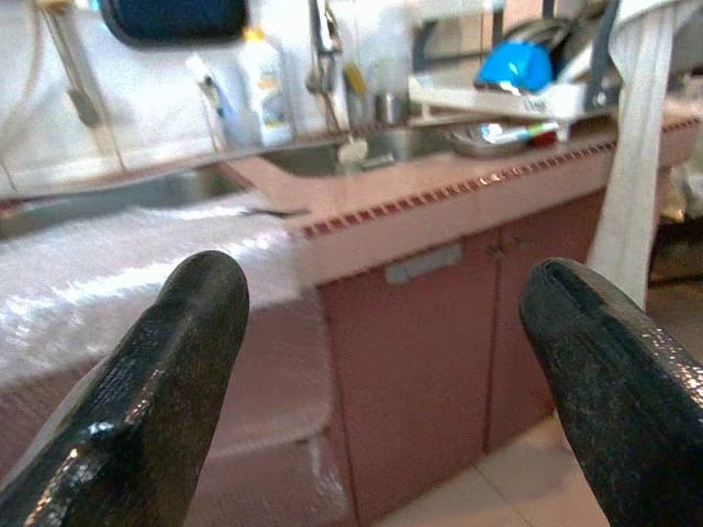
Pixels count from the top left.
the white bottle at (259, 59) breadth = 0.077 meters.
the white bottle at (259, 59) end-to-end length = 0.227 meters.
